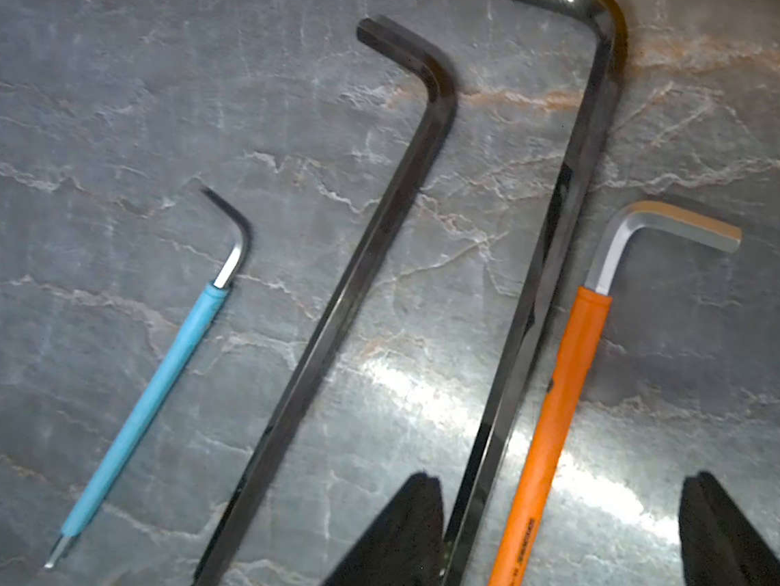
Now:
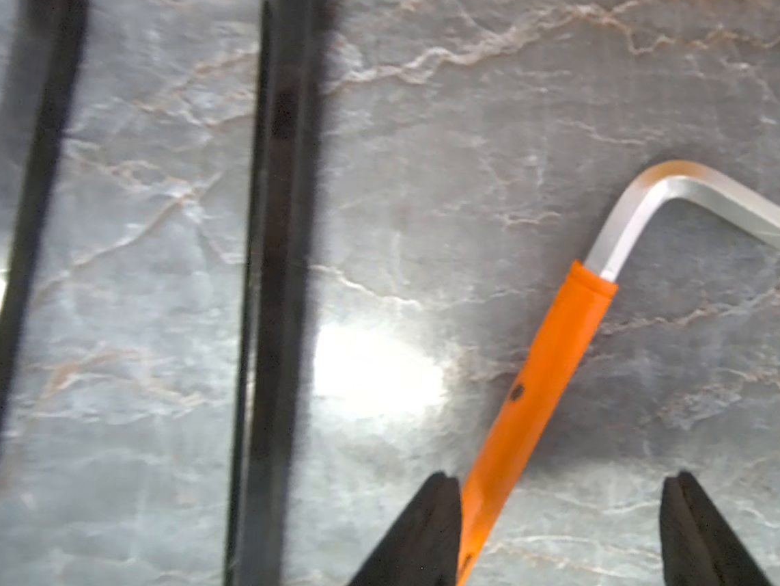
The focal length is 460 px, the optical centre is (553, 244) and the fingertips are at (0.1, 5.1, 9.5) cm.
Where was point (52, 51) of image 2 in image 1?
[425, 139]
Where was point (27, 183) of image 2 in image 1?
[386, 216]
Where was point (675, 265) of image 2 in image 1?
out of view
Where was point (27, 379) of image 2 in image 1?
[350, 344]
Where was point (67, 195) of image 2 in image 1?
[409, 229]
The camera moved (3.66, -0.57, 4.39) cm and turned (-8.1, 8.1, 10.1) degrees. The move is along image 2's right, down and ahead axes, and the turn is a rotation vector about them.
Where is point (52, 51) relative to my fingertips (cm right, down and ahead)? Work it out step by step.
In image 1: (425, 139)
Lens distortion: small
Without the rotation = (425, 139) rotated by (8.1, -8.1, -10.1) degrees = (320, 93)
Disparity in x = 320 − 52 = 268 px
Pixels from centre = 320 − 553 = -233 px
Depth = (focal length × move right − pixels from centre × move ahead) / disparity = (460 × 3.66 − (-233) × 4.39) / 268 = (1683.6 − (-1022.87)) / 268 = 2706.47 / 268 = 10.1 cm
Right of the camera ≈ -11.1 cm
Down from the camera ≈ -3.9 cm
From the fingertips = (right, down, depth) − fingertips = (-11.1, -3.9, 10.1) − (0.1, 5.1, 9.5) = (-11.2, -9.0, 0.6) cm
If I closed now, would that point be between the fingertips? no
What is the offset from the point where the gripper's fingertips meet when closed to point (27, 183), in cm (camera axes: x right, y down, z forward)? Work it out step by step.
In image 1: (386, 216)
Lens distortion: small
Without the rotation = (386, 216) rotated by (8.1, -8.1, -10.1) degrees = (296, 184)
Disparity in x = 296 − 27 = 269 px
Pixels from centre = 296 − 553 = -257 px
Depth = (focal length × move right − pixels from centre × move ahead) / disparity = (460 × 3.66 − (-257) × 4.39) / 269 = (1683.6 − (-1128.23)) / 269 = 2811.83 / 269 = 10.5 cm
Right of the camera = (x − centre x) × depth / focal length = (27 − 553) × 10.5 / 460 = -12.0 cm
Down from the camera = (y − centre y) × depth / focal length = (183 − 244) × 10.5 / 460 = -1.4 cm
From the fingertips = (right, down, depth) − fingertips = (-12.0, -1.4, 10.5) − (0.1, 5.1, 9.5) = (-12.1, -6.5, 1.0) cm
If I closed now, would that point be between the fingertips? no
